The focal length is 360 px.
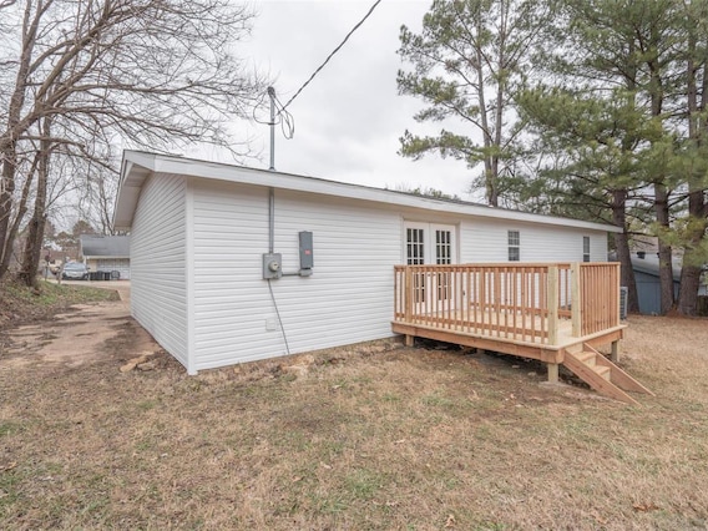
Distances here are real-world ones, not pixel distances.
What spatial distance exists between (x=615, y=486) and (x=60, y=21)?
430 inches

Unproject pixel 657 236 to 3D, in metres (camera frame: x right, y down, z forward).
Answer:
(7.18, -0.69, 8.62)

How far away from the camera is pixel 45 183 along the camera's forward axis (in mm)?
10917

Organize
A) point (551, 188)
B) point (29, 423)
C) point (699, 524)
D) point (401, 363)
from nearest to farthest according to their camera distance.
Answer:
point (699, 524)
point (29, 423)
point (401, 363)
point (551, 188)

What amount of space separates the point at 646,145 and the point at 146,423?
1209cm

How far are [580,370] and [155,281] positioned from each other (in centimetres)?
672

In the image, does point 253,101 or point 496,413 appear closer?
point 496,413

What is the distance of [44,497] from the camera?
88.4 inches

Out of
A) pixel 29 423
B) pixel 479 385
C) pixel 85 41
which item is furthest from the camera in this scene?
pixel 85 41

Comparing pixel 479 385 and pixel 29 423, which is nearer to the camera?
pixel 29 423

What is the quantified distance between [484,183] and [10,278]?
681 inches

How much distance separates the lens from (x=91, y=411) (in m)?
3.50

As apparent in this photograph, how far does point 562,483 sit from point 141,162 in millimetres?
5581

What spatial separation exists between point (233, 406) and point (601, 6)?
11.9 meters

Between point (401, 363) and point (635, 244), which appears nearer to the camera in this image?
point (401, 363)

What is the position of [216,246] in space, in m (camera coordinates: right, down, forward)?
(-1.74, -0.24, 4.60)

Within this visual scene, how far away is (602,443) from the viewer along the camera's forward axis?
9.55 feet

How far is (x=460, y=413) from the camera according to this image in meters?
3.53

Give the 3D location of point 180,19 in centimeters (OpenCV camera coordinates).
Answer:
(-329, -466, 691)

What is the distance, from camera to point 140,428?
3.18 m

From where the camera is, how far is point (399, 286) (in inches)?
251

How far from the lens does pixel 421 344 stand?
637 cm

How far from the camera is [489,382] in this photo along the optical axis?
450 cm
